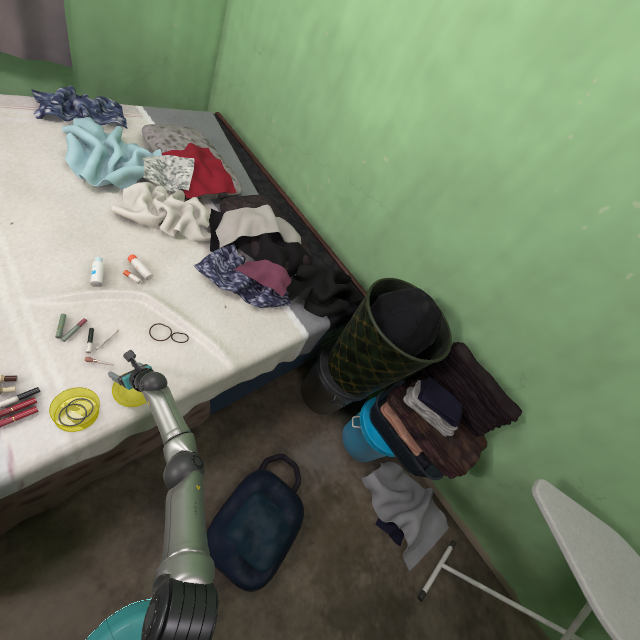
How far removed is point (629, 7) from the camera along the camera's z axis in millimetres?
950

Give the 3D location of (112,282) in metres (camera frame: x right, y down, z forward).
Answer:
(-0.780, -0.141, 1.285)

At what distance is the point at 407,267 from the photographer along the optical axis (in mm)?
1704

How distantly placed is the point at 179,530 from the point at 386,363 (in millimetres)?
980

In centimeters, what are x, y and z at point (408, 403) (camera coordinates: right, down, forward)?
(39.9, 37.7, 154.2)

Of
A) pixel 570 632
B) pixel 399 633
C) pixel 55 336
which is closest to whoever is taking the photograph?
pixel 55 336

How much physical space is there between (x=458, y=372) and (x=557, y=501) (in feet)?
1.910

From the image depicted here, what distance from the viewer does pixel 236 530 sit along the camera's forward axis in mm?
1396

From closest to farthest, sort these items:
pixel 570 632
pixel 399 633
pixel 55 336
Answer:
pixel 55 336 → pixel 570 632 → pixel 399 633

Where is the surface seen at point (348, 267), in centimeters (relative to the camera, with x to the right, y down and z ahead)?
(16.5, -30.3, 197.5)

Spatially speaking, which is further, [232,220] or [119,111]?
[119,111]

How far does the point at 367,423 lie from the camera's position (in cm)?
177.9

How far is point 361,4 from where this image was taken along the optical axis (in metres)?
1.454

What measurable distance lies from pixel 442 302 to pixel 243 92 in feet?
5.796

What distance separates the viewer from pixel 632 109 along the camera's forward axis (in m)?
1.007

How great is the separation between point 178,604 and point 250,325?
39.69 inches

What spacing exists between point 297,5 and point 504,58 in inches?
43.07

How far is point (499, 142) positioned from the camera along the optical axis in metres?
1.265

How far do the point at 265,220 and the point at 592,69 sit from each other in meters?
1.260

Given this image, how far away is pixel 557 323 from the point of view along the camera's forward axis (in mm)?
1321

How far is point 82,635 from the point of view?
116.9 centimetres

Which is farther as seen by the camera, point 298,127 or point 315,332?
point 298,127

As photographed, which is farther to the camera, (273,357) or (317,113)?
(317,113)
